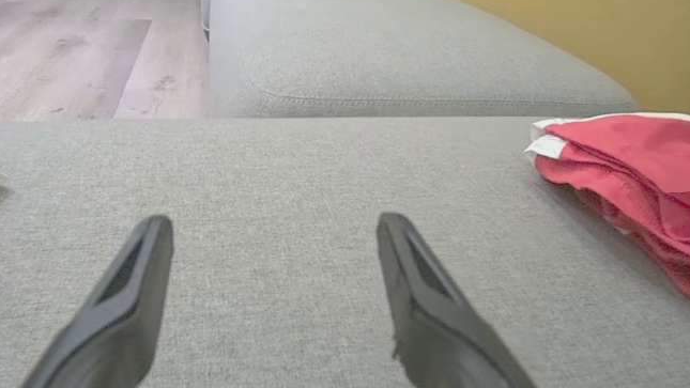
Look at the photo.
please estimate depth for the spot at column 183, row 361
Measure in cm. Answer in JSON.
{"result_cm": 19.8}

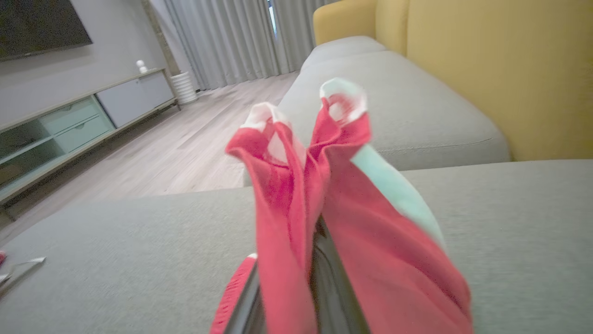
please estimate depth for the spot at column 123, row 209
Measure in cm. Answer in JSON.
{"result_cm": 38.8}

